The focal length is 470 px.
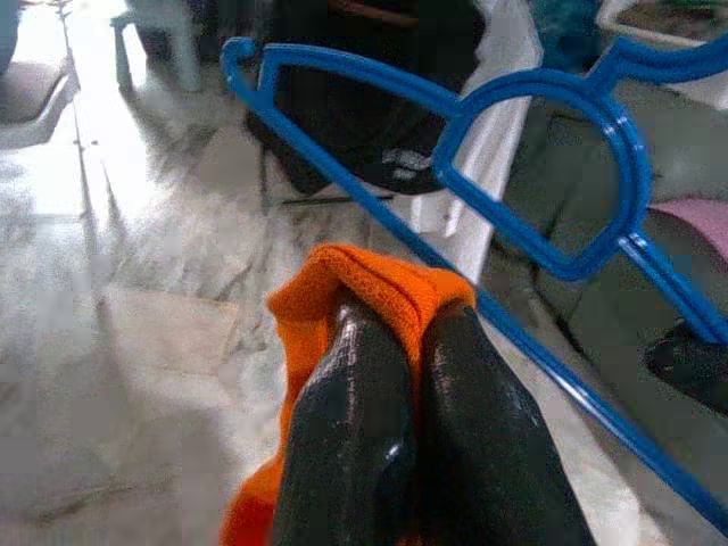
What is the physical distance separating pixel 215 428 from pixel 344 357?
2.814ft

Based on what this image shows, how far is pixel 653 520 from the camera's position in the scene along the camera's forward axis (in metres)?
0.88

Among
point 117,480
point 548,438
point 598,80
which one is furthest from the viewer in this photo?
point 117,480

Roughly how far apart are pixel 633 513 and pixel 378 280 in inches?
41.38

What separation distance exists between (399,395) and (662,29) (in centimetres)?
128.3

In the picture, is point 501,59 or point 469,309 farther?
point 501,59

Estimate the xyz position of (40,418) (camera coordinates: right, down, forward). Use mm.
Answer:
(-567, 246, 799)

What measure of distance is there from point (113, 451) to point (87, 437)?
5.3 cm

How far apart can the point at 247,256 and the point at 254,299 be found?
14.7 centimetres

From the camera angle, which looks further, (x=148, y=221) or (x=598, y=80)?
(x=148, y=221)

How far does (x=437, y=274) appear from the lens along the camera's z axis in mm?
83

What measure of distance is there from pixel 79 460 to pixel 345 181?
807mm

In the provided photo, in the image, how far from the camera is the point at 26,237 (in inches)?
41.46

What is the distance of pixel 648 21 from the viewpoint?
103.7cm

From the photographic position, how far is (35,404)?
810 millimetres

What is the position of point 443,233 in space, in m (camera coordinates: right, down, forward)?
(0.172, -0.095, 1.030)

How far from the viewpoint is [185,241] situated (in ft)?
3.76

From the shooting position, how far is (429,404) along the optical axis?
0.06 meters

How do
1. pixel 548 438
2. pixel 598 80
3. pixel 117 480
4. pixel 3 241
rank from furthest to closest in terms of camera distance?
pixel 3 241 > pixel 117 480 > pixel 598 80 > pixel 548 438

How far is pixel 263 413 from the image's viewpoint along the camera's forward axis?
0.87m

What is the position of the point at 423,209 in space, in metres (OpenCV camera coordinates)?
(0.127, -0.146, 1.008)

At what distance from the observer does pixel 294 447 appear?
6.0cm

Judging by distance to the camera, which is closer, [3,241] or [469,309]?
[469,309]
